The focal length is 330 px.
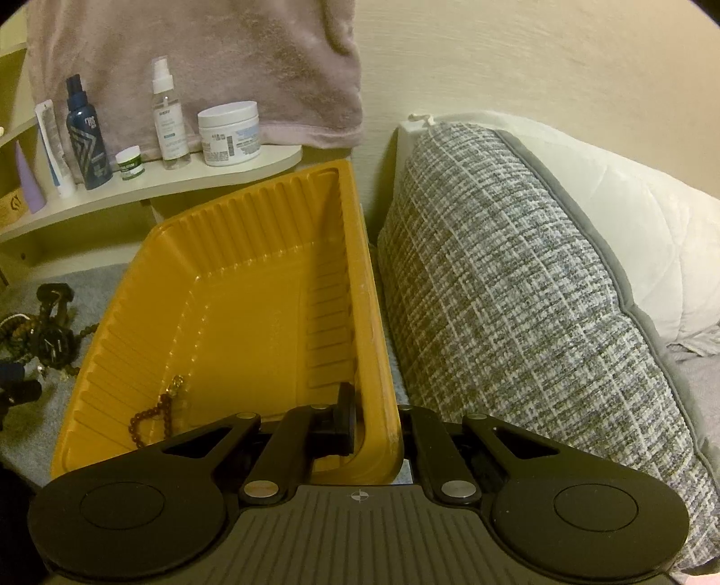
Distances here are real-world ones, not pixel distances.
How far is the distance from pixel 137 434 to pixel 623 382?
0.898ft

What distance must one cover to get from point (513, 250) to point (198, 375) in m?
0.215

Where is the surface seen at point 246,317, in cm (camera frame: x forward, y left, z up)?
(23.6, 8.2, -0.5)

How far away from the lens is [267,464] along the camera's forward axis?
0.213ft

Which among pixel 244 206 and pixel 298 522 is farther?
pixel 244 206

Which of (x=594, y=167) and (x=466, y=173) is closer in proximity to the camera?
(x=466, y=173)

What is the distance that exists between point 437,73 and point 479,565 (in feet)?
1.456

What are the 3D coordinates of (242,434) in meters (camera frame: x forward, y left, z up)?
(0.076, 0.029, -0.031)

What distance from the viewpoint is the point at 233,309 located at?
0.806 ft

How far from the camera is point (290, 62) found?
26.8 centimetres

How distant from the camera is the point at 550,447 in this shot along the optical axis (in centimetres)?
6.5

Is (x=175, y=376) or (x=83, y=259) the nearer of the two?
(x=175, y=376)

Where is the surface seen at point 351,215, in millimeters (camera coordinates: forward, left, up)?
(181, 4, 52)

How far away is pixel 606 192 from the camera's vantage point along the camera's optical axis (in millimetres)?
270

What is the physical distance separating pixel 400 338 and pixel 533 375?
109 millimetres

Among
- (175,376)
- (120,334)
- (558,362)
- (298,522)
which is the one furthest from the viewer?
(175,376)

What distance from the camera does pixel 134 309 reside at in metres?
0.204

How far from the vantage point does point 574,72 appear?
1.012 ft

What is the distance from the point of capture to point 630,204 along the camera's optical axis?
0.273m

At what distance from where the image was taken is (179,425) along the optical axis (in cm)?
18.1

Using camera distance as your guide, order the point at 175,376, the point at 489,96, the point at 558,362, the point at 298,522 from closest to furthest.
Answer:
1. the point at 298,522
2. the point at 558,362
3. the point at 175,376
4. the point at 489,96

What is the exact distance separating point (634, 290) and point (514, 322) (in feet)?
0.957

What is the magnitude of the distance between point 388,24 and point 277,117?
17.2cm
